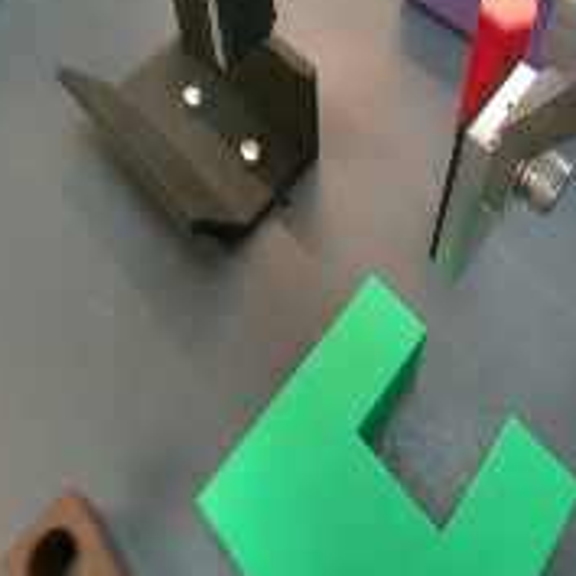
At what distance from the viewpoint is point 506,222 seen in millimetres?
263

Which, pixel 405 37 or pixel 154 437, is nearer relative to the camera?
pixel 154 437

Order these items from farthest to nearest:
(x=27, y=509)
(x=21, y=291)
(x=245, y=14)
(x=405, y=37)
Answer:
(x=405, y=37) > (x=21, y=291) > (x=27, y=509) > (x=245, y=14)

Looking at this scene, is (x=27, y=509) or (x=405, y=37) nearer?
(x=27, y=509)

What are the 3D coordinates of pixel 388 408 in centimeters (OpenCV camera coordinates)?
(4.5, 4.0, 22.6)

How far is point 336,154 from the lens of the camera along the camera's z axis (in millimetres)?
290

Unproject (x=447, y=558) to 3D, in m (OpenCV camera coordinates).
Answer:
(0.055, 0.070, 0.178)

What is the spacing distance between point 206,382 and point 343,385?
7.1 centimetres

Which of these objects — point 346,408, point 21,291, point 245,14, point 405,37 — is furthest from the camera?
point 405,37

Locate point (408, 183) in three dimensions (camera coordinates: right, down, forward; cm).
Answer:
(6.7, -4.4, 27.8)

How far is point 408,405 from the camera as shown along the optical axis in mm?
230

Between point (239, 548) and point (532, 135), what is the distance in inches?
5.62

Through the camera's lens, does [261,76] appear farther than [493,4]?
Yes

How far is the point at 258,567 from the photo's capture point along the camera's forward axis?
18.2 cm

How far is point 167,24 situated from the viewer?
0.346m

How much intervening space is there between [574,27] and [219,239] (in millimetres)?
210

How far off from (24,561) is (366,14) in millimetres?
297

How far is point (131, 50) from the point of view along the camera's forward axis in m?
0.338

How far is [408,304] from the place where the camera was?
0.249m

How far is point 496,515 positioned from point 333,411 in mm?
65

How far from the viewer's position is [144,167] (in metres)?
0.248

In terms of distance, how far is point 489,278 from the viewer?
0.823 feet

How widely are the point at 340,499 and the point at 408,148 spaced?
0.162 m
